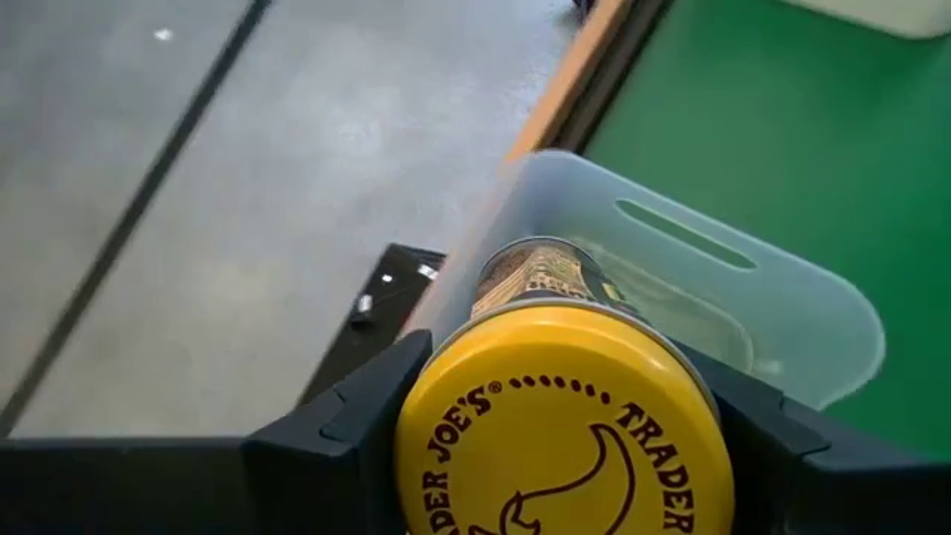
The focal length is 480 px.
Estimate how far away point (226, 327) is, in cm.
124.7
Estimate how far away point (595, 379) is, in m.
0.066
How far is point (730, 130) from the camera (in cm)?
24.9
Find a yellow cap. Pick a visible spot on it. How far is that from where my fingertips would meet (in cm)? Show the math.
Where the fingertips would meet: at (524, 356), depth ≈ 11.0 cm
Yellow cap: at (559, 440), depth ≈ 6.8 cm
Ahead = object depth − fingertip depth = 6.8 − 11.0 = -4.2 cm
Right of the fingertips ≈ 0.1 cm
Down from the fingertips ≈ 0.5 cm
Total distance = √(ahead² + right² + down²) = √((-4.2)² + 0.1² + 0.5²) = 4.2 cm
